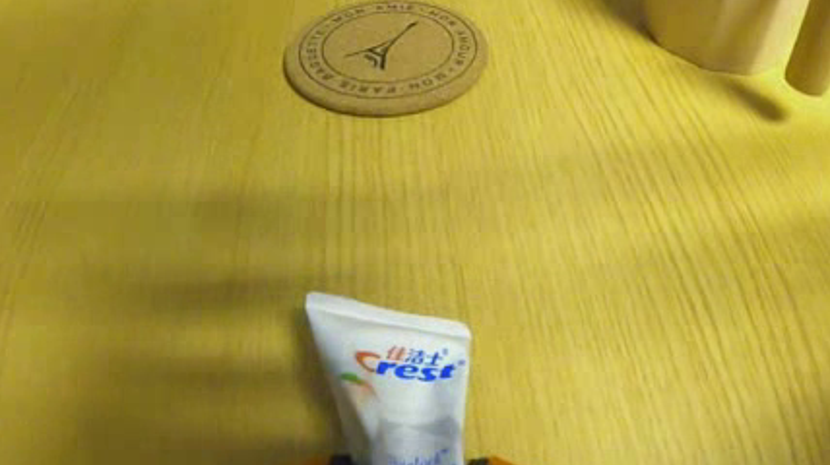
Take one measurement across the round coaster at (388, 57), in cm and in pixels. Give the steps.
Real size ≈ 9.2 cm
Opposite edges: (286, 58), (483, 58)
Size in pixels = 483 − 286 = 197 px
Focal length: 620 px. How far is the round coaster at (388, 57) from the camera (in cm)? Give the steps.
Distance = focal length × real size / size in pixels = 620 × 9.2 / 197 = 29.0 cm
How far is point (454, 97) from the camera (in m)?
0.259
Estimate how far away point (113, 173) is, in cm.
23.4
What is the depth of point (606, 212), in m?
0.214
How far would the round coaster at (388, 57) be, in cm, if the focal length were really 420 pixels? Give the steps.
Distance = focal length × real size / size in pixels = 420 × 9.2 / 197 = 19.6 cm
